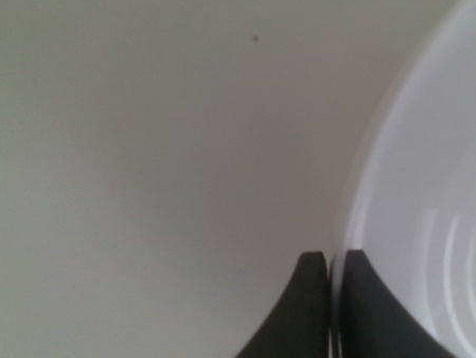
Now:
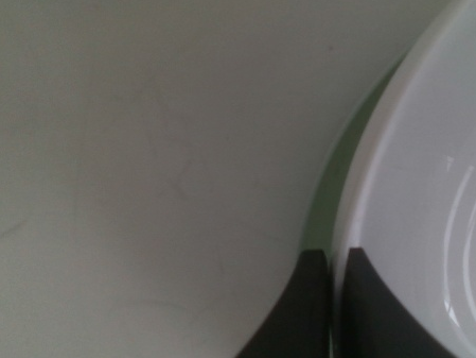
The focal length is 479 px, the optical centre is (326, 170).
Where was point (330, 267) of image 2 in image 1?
on the gripper
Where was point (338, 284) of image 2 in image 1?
on the gripper
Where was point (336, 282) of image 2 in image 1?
on the gripper
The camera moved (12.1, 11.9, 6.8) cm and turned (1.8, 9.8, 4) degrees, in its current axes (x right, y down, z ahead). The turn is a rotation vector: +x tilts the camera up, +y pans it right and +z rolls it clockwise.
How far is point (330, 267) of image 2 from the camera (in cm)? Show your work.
In image 1: it moves with the camera, so can't triangulate
Estimated depth: about 11.4 cm
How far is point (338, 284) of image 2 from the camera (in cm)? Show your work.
In image 1: it moves with the camera, so can't triangulate
Estimated depth: about 10.7 cm
